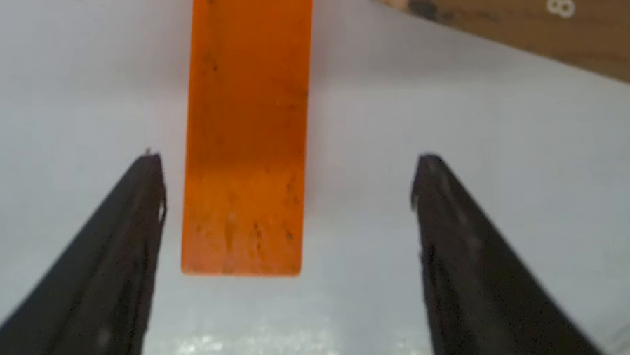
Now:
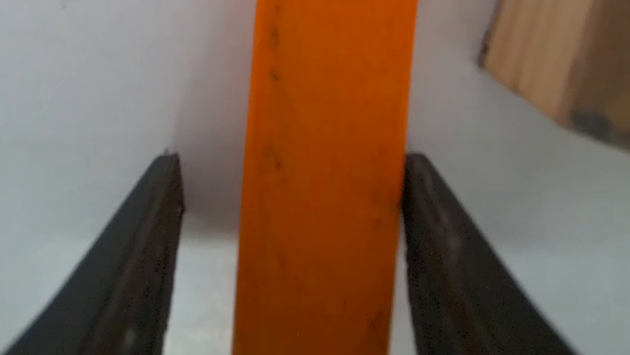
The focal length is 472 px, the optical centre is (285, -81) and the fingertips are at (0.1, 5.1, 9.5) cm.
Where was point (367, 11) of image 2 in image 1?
out of view
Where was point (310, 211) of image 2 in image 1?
[241, 99]
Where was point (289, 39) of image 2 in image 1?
out of view
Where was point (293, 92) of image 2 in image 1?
[225, 12]
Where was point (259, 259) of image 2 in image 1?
[202, 141]
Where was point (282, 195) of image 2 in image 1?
[218, 90]
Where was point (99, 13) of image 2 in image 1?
out of view
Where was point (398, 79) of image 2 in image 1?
out of view
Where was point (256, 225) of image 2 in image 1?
[199, 115]
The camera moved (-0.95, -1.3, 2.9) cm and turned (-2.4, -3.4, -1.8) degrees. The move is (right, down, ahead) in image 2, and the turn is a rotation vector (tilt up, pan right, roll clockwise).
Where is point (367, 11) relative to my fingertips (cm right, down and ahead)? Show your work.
In image 1: out of view, so can't triangulate
Estimated depth: about 8.1 cm
Right of the camera = (x - centre x) * depth / focal length = (367 - 285) * 8.1 / 472 = 1.4 cm
Down from the camera = (y - centre y) * depth / focal length = (11 - (-81)) * 8.1 / 472 = 1.6 cm
From the fingertips = (right, down, depth) - fingertips = (1.4, 1.6, 8.1) - (0.1, 5.1, 9.5) = (1.3, -3.5, -1.4) cm
If I closed now, would that point be between the fingertips? no
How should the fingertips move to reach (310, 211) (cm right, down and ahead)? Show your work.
In image 1: (241, 99)
Lens distortion: small
Without the rotation = (241, 99) rotated by (2.4, 3.4, 1.8) degrees = (264, 75)
Disparity in y = 75 - 211 = -136 px
Pixels from centre = 75 - (-81) = 156 px
Depth = (focal length * move down - pixels from centre * move ahead) / disparity = (472 * (-1.3) - 156 * 2.9) / (-136) = (-613.6 - 452.4) / (-136) = -1066 / (-136) = 7.8 cm
Right of the camera: about 0.4 cm
Down from the camera: about 4.5 cm
From the fingertips = (right, down, depth) - fingertips = (0.4, 4.5, 7.8) - (0.1, 5.1, 9.5) = (0.3, -0.6, -1.7) cm
If I closed now, would that point be between the fingertips? maybe
